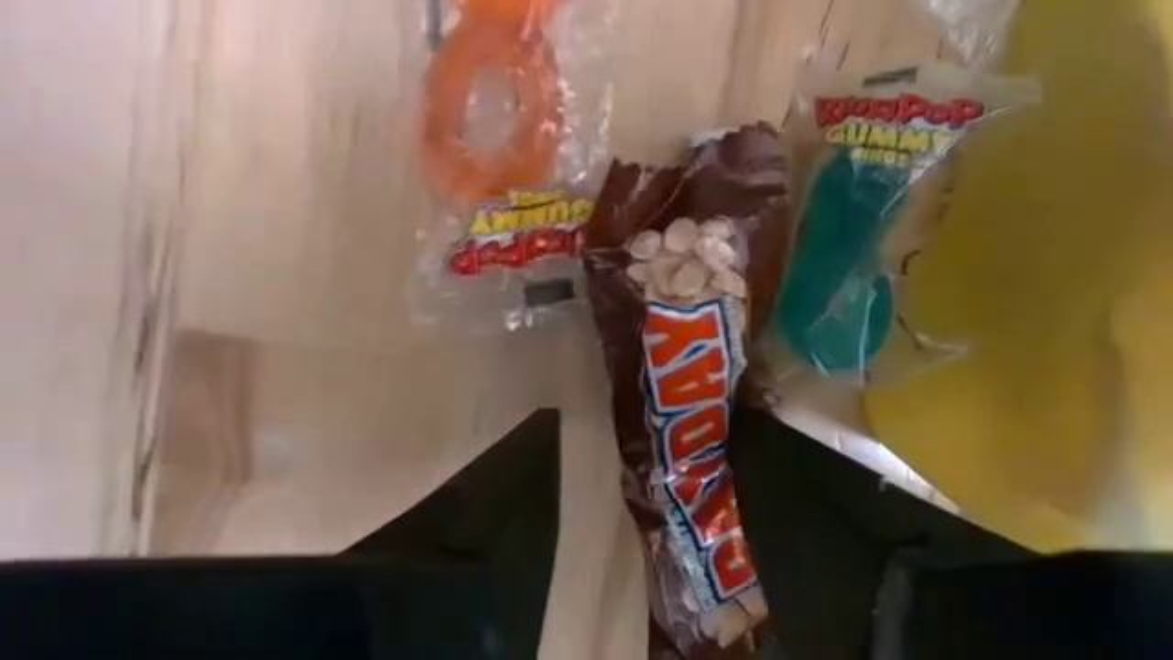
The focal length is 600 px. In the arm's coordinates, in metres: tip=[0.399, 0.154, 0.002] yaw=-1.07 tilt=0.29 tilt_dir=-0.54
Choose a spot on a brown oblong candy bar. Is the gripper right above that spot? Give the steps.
Brown oblong candy bar: pixel (688, 422)
Where the gripper would land: (655, 431)
Error right in the picture: about 0.000 m
Error up in the picture: about 0.007 m
Picture right, in the arm's axes = (cos(yaw), sin(yaw)) = (cos(-1.07), sin(-1.07)) = (0.480, -0.877)
Picture up, in the arm's axes = (-sin(yaw), cos(yaw)) = (0.877, 0.480)
Move = error right * picture right + error up * picture up = 0.000 * (0.480, -0.877) + 0.007 * (0.877, 0.480) = (0.006, 0.003) m
Goal = tip + move = (0.399, 0.154) + (0.006, 0.003) = (0.405, 0.157) m
Length of the move = sqrt(0.006^2 + 0.003^2) = 0.007 m
Lined up (within 0.02 m)? 0.007 < 0.02, so yes
